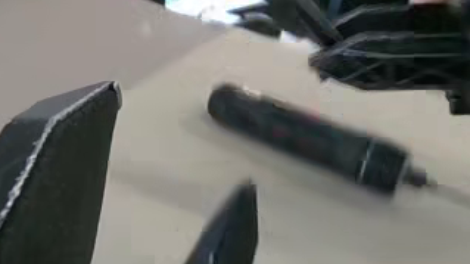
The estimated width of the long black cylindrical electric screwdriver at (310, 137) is 1.4 inches.
